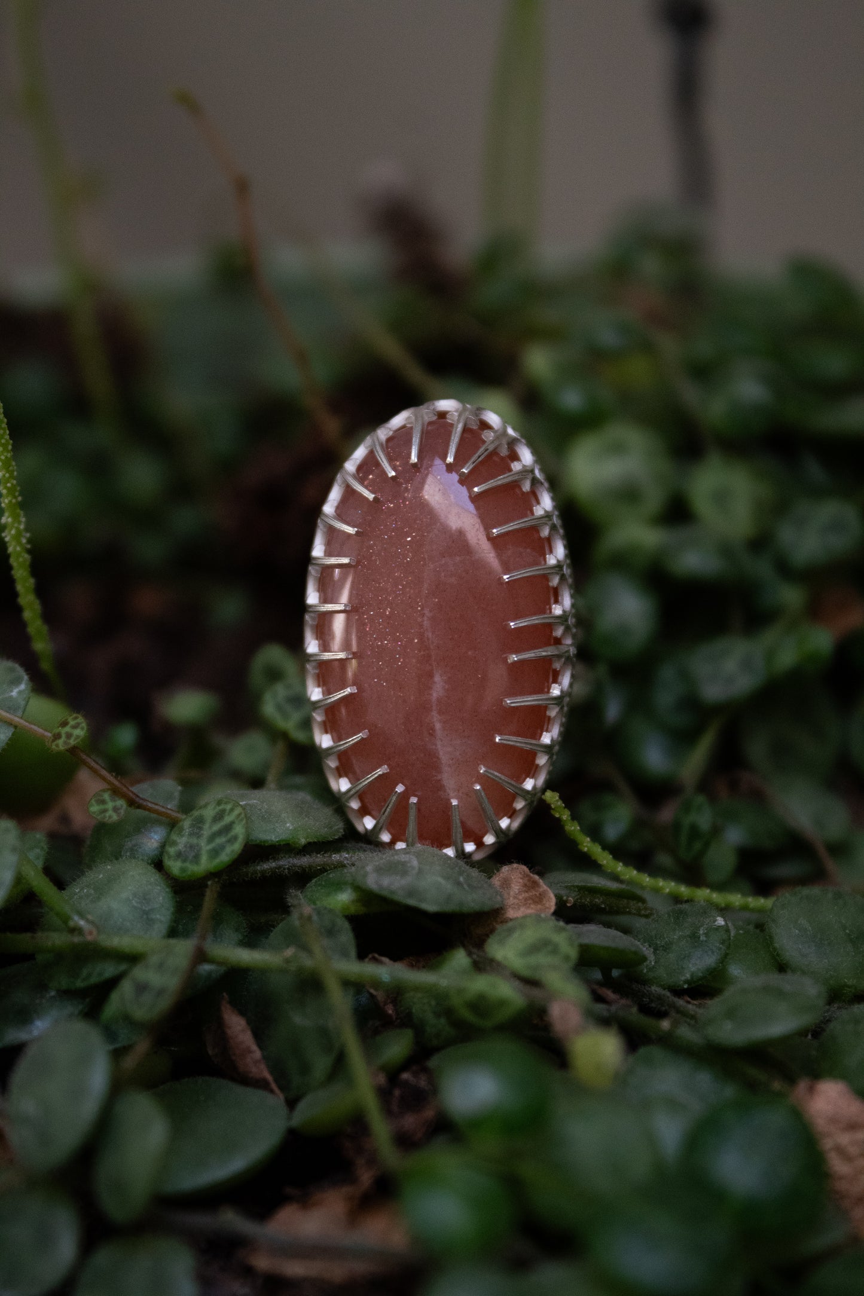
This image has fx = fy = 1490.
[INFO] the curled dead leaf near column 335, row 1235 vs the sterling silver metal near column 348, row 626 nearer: the curled dead leaf
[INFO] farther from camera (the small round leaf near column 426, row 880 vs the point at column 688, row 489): the point at column 688, row 489
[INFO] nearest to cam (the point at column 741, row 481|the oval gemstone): the oval gemstone
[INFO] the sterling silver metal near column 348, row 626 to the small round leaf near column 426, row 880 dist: 2.0 centimetres
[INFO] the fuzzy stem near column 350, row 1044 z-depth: 8.0 centimetres
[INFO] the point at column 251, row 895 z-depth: 9.5 centimetres
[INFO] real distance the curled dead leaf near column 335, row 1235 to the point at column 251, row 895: 2.3 centimetres
